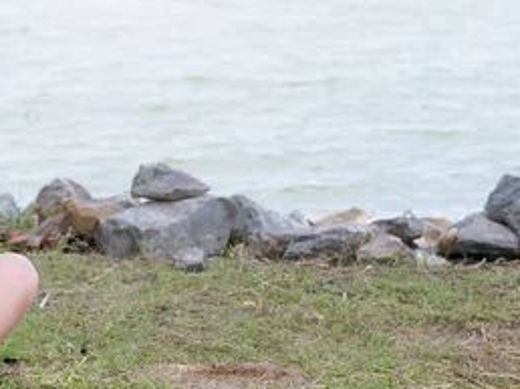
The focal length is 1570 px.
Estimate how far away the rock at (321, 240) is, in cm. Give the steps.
Edges: (288, 242), (363, 244)
Real size ≈ 30.1 cm
Apparent size = √((363 − 288)² + (244 − 242)²) = 75 px
Distance from the camera = focal length × real size ÷ apparent size = 1570 × 30.1 ÷ 75 = 630.1 cm
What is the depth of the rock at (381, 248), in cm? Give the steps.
Edges: (356, 252), (413, 252)
Real size ≈ 23.0 cm
Apparent size = 413 − 356 = 57 px
Distance from the camera = focal length × real size ÷ apparent size = 1570 × 23.0 ÷ 57 = 633.5 cm
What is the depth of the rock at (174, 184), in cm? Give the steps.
Edges: (130, 186), (210, 186)
Real size ≈ 34.6 cm
Apparent size = 210 − 130 = 80 px
Distance from the camera = focal length × real size ÷ apparent size = 1570 × 34.6 ÷ 80 = 679.0 cm
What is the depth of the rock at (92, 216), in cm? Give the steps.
Edges: (62, 205), (134, 203)
Real size ≈ 30.6 cm
Apparent size = √((134 − 62)² + (205 − 203)²) = 72 px
Distance from the camera = focal length × real size ÷ apparent size = 1570 × 30.6 ÷ 72 = 667.2 cm
